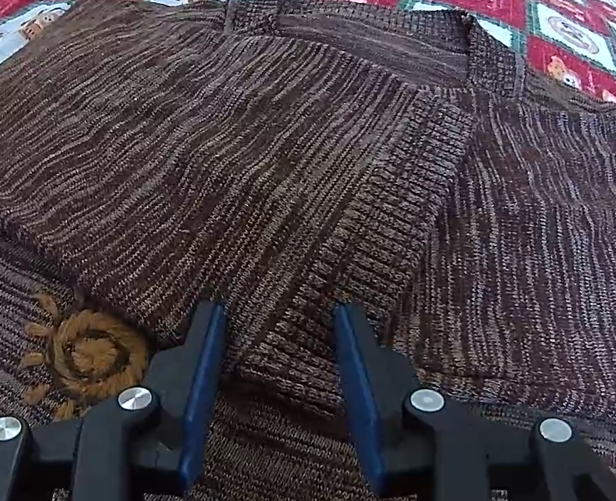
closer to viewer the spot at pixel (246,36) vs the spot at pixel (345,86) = spot at pixel (345,86)
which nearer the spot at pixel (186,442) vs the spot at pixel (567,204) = spot at pixel (186,442)
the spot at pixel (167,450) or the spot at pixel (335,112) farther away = spot at pixel (335,112)
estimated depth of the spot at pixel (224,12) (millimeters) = 221
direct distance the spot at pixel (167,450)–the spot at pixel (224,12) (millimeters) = 232
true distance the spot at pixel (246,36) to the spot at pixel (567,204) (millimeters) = 163
